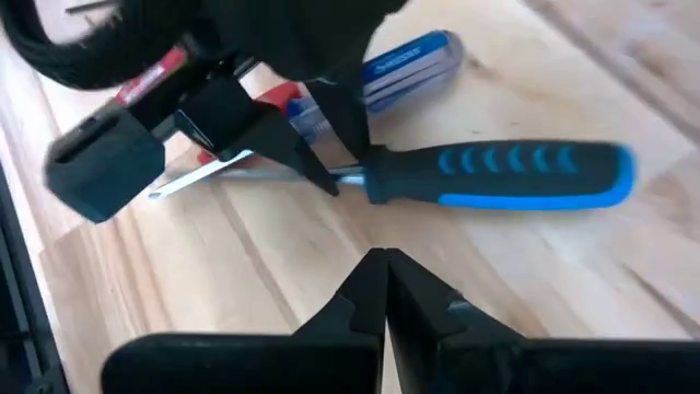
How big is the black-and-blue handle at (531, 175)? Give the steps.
Real span ≈ 14.1 cm
Opposite edges: (346, 175), (637, 175)
Span in pixels = 637 - 346 = 291 px
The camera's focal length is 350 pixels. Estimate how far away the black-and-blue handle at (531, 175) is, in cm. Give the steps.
Depth = focal length × real span / span in pixels = 350 × 14.1 / 291 = 17.0 cm
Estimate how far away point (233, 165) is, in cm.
22.8
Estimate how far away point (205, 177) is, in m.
0.229
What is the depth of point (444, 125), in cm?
20.7
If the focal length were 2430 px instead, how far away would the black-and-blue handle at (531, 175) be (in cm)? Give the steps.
Depth = focal length × real span / span in pixels = 2430 × 14.1 / 291 = 117.7 cm
